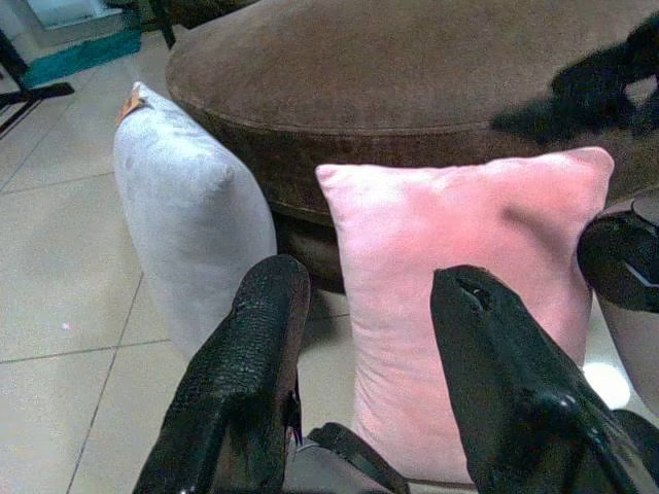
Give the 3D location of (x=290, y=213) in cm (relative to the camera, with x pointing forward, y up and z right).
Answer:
(57.1, 4.6, -6.1)

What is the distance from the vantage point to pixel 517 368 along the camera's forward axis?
0.065 m

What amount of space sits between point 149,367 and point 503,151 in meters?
0.645

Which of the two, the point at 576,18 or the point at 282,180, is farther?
the point at 282,180

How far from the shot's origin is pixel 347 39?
439mm

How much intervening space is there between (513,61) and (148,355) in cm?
70.2

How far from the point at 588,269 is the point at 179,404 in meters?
0.405

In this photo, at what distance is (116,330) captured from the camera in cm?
77.2

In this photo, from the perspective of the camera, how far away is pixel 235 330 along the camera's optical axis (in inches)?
2.59

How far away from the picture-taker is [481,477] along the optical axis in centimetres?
7.1

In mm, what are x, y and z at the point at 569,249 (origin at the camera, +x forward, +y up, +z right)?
(377, -2, 213)

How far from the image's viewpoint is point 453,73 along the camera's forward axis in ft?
1.266

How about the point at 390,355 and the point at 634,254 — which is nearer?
the point at 634,254

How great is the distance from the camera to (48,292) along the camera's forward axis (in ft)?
2.822

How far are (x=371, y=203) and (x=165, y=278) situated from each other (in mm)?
254

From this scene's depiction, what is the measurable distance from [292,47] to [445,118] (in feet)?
0.633

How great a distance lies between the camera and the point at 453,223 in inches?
15.20

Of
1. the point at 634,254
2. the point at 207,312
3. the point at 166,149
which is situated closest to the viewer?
the point at 634,254

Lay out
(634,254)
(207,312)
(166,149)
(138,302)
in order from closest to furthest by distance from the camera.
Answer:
(634,254) → (166,149) → (207,312) → (138,302)

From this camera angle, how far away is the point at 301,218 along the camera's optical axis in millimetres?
568

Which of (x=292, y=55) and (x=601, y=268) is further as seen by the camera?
(x=292, y=55)

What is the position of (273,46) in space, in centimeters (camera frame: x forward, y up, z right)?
(46.7, 22.7, -7.0)

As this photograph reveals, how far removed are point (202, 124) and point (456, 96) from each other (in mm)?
308
